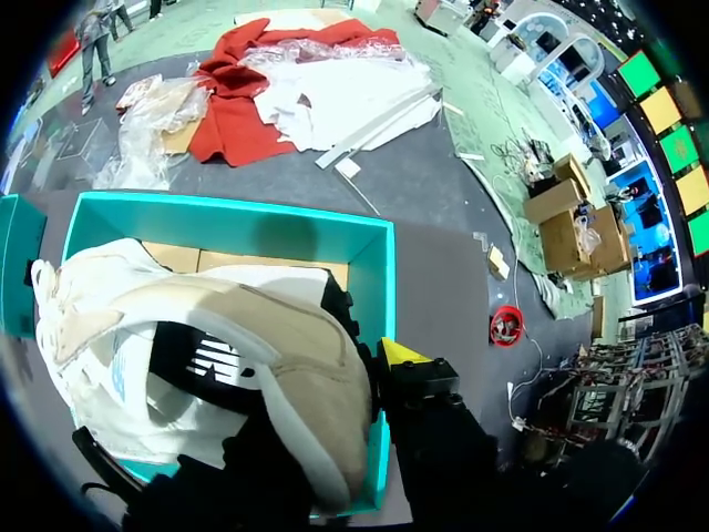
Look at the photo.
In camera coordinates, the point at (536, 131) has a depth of 257.2 cm.
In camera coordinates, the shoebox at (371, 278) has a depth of 22.8 cm.
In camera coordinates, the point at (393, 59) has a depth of 149.1 cm.
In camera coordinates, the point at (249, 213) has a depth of 17.9 cm.
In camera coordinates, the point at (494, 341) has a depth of 120.5 cm.
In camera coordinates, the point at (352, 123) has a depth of 133.7 cm.
